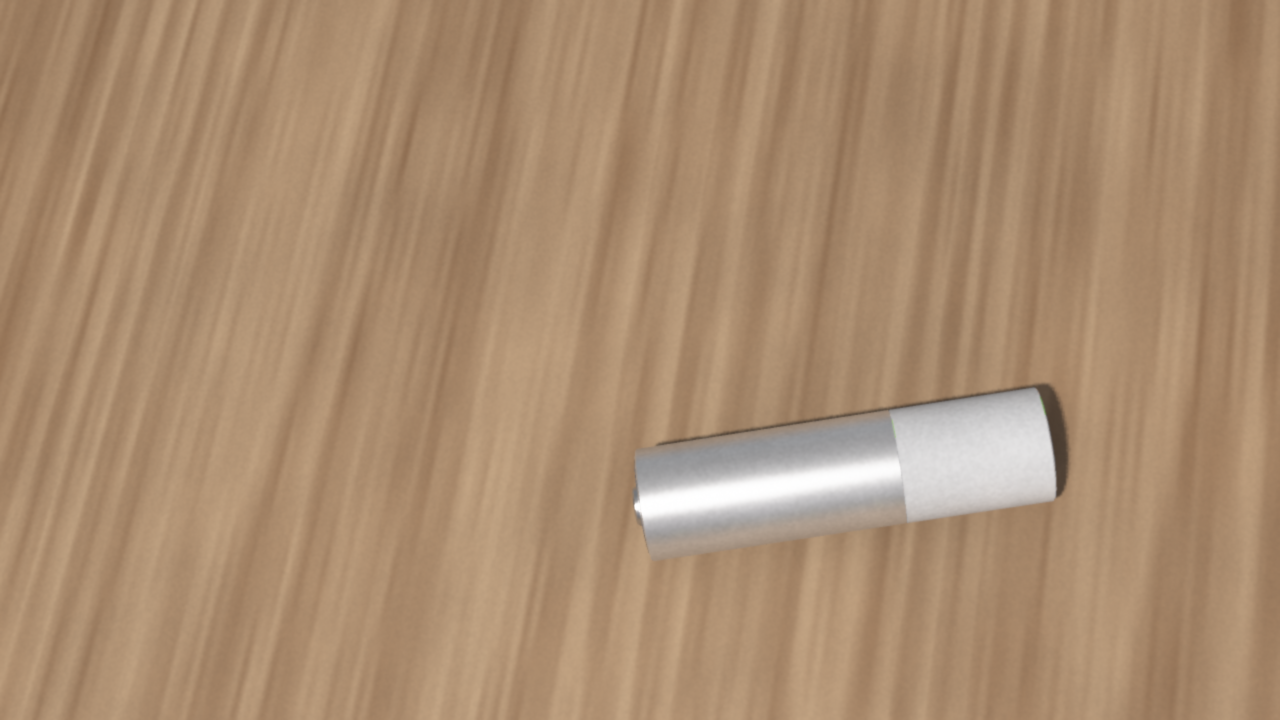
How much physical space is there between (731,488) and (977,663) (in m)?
0.048

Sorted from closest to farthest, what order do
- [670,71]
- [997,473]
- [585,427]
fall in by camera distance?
[997,473], [585,427], [670,71]

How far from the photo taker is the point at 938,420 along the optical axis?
1.016 feet

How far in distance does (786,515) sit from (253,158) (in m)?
0.123

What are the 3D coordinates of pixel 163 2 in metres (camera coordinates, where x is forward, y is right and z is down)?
(0.377, -0.091, -0.068)

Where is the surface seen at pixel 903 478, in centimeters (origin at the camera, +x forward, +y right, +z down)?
(30.7, 4.1, 1.8)

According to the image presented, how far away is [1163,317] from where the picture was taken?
12.97 inches

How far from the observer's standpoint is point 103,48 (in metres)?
0.375

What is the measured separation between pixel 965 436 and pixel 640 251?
7.0 cm

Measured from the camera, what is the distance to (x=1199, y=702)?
307 millimetres

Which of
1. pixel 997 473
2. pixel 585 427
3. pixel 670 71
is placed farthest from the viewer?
pixel 670 71

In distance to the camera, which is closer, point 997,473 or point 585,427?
point 997,473

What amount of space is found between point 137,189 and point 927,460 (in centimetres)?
15.5

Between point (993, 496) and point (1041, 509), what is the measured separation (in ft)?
0.050

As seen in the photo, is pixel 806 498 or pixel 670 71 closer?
pixel 806 498

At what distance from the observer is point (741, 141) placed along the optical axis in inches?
13.81

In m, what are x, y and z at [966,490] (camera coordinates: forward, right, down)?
(0.308, 0.051, 0.020)

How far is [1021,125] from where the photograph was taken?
0.345 meters

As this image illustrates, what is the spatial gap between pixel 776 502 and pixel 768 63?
0.089m

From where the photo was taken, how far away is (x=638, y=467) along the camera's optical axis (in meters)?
0.313

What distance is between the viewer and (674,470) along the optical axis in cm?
31.2

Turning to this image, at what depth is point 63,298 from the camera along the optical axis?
35.7 cm
